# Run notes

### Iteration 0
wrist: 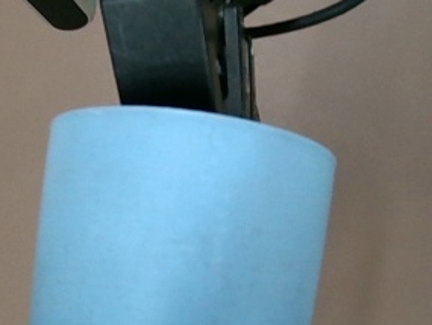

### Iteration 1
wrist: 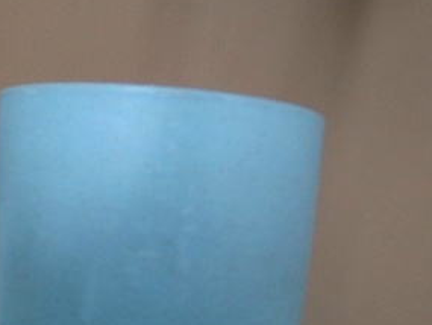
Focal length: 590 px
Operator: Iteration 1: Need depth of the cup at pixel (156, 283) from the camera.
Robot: That's 0.114 meters.
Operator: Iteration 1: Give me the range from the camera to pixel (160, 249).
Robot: Roughly 0.113 meters.
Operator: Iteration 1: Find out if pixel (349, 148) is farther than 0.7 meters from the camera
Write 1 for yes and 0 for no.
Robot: 0
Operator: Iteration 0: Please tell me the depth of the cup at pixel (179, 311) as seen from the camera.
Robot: Roughly 0.146 meters from the viewpoint.
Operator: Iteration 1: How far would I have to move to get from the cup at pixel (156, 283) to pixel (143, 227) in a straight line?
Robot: 0.012 meters or so.
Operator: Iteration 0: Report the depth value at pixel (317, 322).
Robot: 0.534 meters or so.
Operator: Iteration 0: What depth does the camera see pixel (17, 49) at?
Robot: 0.627 meters.
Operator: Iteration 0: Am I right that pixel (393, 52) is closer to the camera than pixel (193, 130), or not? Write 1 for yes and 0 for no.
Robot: 0
